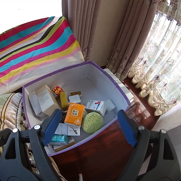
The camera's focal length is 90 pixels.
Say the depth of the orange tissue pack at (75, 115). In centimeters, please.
25.6
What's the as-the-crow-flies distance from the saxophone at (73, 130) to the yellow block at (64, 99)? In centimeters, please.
11.3
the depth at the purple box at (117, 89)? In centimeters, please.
29.9
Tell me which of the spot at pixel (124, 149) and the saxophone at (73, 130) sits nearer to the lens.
saxophone at (73, 130)
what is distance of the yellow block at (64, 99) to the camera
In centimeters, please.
29.6
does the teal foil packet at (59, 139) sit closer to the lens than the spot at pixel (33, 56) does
Yes.
